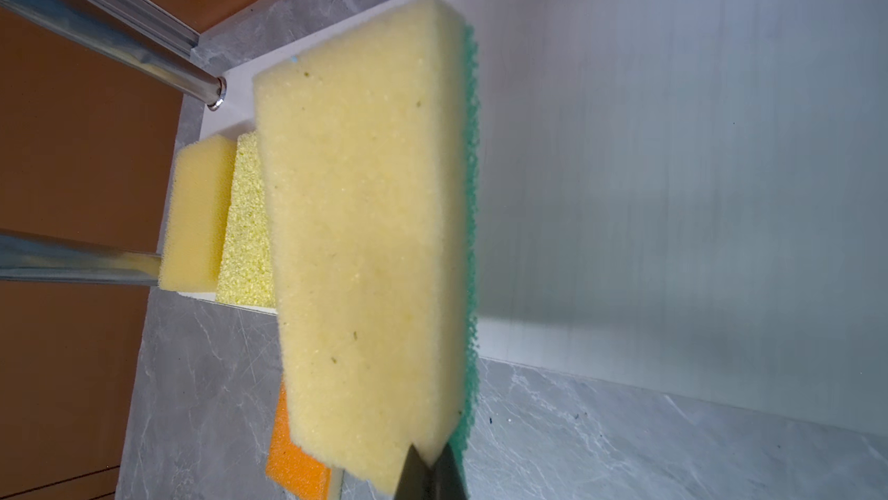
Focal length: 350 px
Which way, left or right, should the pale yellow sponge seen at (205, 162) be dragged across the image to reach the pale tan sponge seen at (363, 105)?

right

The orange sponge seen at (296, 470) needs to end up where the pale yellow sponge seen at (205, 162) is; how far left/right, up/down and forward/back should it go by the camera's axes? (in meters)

0.070 metres left, then 0.226 metres up, then 0.002 metres back

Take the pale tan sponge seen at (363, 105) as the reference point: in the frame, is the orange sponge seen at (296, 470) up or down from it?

down

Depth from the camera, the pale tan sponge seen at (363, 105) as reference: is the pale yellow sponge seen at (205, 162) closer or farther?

farther

